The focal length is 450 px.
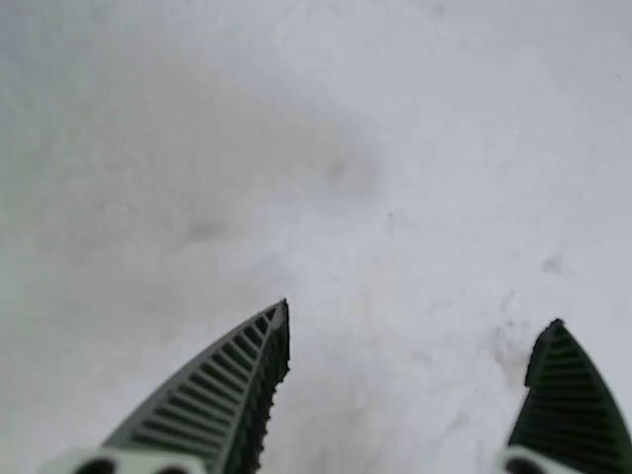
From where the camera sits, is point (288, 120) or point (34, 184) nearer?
point (34, 184)

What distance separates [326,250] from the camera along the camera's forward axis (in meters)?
0.152

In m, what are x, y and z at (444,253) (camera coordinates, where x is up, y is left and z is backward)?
(-0.008, -0.053, -0.171)

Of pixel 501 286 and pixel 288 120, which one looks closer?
pixel 288 120

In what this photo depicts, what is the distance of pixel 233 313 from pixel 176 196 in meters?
0.040

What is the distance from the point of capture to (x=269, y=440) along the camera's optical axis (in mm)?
148

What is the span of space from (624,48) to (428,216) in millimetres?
130

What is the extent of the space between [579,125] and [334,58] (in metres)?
0.117

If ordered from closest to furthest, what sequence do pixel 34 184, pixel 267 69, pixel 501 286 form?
pixel 34 184 → pixel 267 69 → pixel 501 286

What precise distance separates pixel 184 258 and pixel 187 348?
2.7 cm

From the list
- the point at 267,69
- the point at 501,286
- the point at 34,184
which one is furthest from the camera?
the point at 501,286

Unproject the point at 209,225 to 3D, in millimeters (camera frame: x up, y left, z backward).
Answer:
(2, 29, -138)

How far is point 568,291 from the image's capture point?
0.197 m

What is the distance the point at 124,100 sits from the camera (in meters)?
0.127

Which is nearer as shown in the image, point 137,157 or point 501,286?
point 137,157

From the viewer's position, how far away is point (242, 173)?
0.140m

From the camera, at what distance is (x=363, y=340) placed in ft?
0.524

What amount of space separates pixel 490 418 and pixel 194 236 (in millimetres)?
141

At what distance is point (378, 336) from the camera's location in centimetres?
16.2

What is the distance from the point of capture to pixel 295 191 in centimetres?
14.7

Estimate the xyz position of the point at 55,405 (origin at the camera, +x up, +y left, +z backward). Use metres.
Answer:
(-0.048, 0.070, -0.126)

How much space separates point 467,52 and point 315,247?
0.308ft

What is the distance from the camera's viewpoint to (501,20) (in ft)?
0.570
